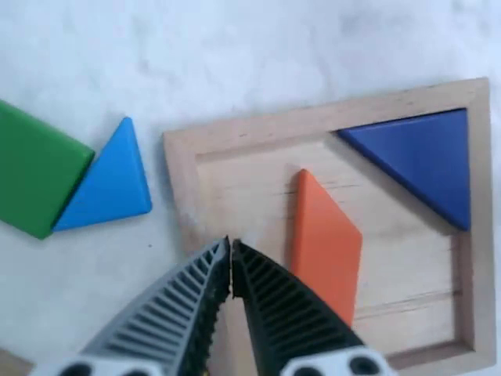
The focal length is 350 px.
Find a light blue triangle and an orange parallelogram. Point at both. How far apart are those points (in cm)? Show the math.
Light blue triangle: at (109, 184), depth ≈ 12.3 cm
Orange parallelogram: at (326, 244), depth ≈ 13.9 cm
Difference across the image ≈ 8.2 cm
Depth difference = 13.9 − 12.3 = 1.6 cm
Distance = √(difference across the image² + depth difference²) = √(8.2² + 1.6²) = 8.4 cm
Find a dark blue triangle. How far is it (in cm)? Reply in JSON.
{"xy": [423, 161], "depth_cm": 13.6}
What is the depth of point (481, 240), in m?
0.14
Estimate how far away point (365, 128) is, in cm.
13.3
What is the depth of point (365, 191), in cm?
14.1
